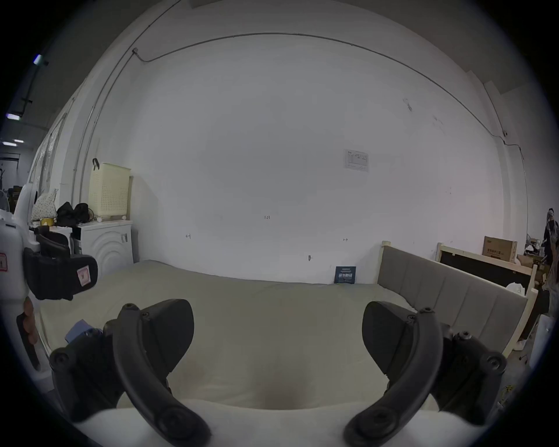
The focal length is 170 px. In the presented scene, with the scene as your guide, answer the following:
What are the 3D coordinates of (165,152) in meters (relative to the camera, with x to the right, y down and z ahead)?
(-1.023, -0.640, 1.161)

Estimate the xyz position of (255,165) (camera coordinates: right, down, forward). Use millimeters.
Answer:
(-180, -433, 1175)

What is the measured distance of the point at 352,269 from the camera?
121.8 centimetres

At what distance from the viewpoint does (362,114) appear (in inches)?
44.96

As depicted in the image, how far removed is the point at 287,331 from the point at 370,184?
119.3 cm

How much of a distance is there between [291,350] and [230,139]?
138.0 cm

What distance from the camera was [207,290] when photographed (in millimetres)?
893

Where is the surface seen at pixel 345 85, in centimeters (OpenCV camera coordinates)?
(62.4, -130.1, 112.0)

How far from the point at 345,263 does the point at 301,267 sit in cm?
36.0

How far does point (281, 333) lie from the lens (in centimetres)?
58.9

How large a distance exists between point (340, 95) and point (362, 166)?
0.703 metres

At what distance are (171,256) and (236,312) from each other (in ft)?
2.952

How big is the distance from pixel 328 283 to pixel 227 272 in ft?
2.620

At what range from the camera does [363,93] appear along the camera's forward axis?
1124mm

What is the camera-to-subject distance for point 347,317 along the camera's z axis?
69.5 cm

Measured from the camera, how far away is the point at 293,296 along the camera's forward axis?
949 millimetres

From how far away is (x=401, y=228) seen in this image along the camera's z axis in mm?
1203

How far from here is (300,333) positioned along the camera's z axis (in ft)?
1.956
